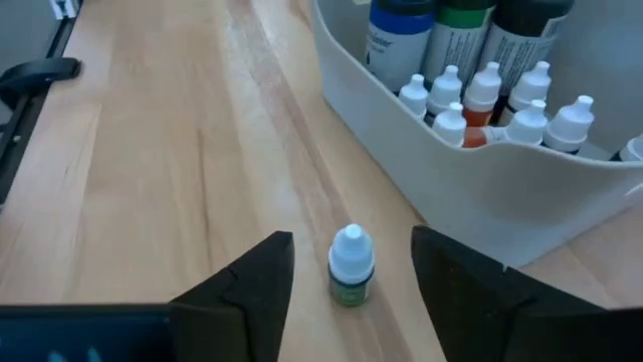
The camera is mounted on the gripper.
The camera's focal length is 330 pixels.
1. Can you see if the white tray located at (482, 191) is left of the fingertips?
no
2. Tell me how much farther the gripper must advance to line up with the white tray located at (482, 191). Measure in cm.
1.8 centimeters
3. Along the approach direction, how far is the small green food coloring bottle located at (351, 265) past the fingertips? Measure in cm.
0.7 centimeters
